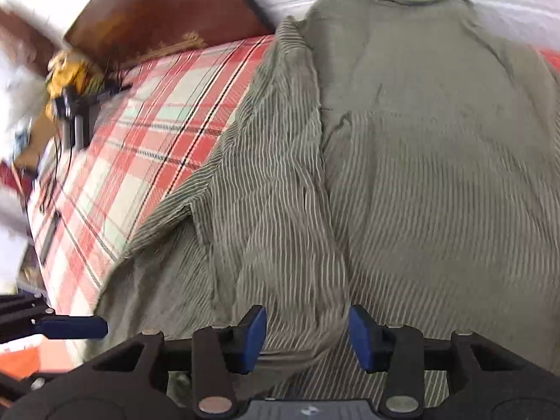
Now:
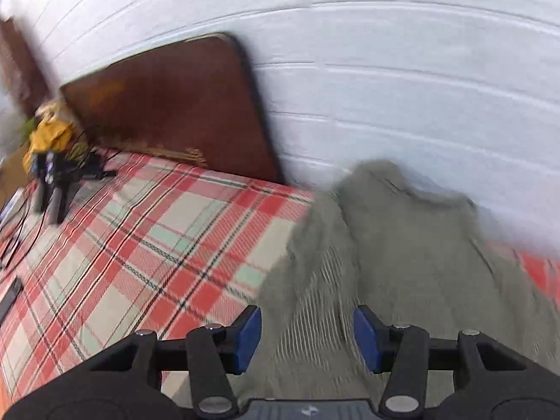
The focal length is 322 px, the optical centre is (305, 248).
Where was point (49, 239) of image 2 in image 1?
[80, 163]
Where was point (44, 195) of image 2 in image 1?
[70, 130]
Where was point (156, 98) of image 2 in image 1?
[143, 2]
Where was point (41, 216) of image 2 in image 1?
[71, 149]
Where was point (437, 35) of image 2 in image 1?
out of view
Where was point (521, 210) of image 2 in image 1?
[528, 4]
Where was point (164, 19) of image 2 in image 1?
out of view
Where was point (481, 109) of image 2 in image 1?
out of view
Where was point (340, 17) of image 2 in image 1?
out of view
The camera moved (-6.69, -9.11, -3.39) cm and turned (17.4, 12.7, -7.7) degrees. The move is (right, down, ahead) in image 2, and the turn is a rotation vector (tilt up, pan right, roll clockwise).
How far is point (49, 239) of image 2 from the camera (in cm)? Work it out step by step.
Match in image 1: (80, 163)
Lens distortion: too large to triangulate
Estimated depth: about 56.5 cm
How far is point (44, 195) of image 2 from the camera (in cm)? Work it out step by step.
Match in image 1: (70, 130)
Lens distortion: too large to triangulate
Estimated depth: about 61.9 cm
